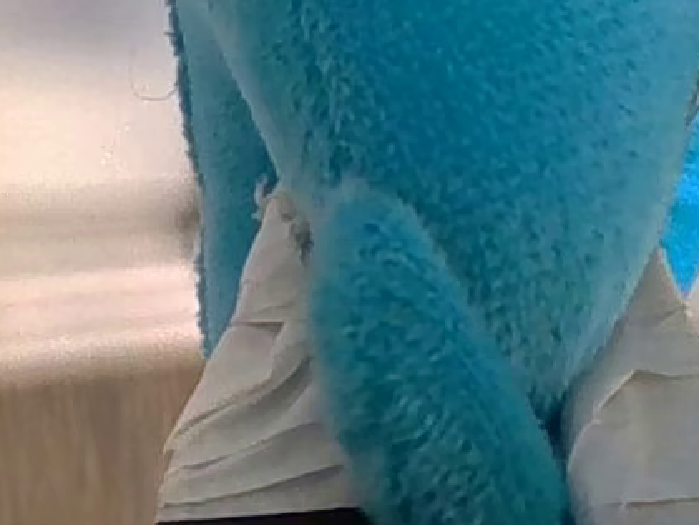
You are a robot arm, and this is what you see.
What is the distance between the camera and the spot at pixel [150, 394]? Use a full sentence.
The distance from the camera to the spot at pixel [150, 394] is 32.3 in.

What is the distance between the camera and the spot at pixel [2, 284]? Use a full sentence.
The distance from the camera to the spot at pixel [2, 284] is 26.9 in.

What is the distance between the camera and the spot at pixel [98, 517]? Use a full sentence.
The distance from the camera to the spot at pixel [98, 517] is 31.0 in.

What is the distance between the camera and the spot at pixel [135, 507]? Use a full sentence.
The distance from the camera to the spot at pixel [135, 507] is 31.5 in.

